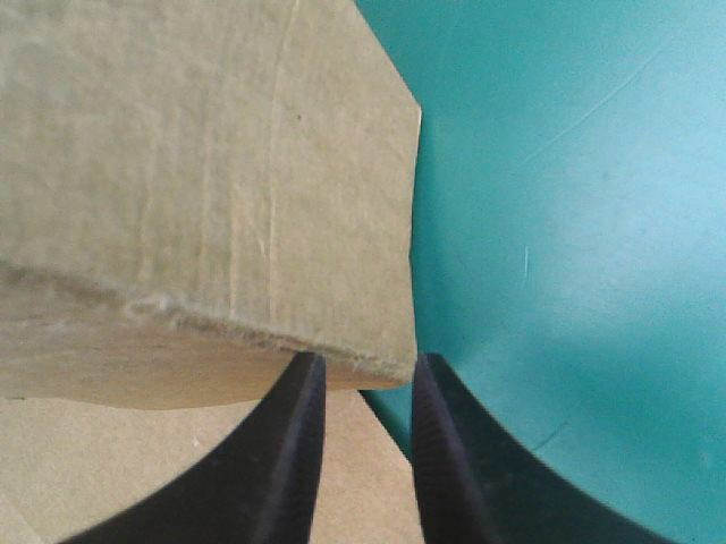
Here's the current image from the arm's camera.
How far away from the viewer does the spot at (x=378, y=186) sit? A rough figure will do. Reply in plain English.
Close to 17 cm.

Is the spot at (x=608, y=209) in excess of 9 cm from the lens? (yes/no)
Yes.

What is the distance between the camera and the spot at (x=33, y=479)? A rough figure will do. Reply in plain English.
Maybe 31 cm.

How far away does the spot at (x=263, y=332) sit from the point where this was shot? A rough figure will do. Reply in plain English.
The camera is 11 cm from the spot at (x=263, y=332).

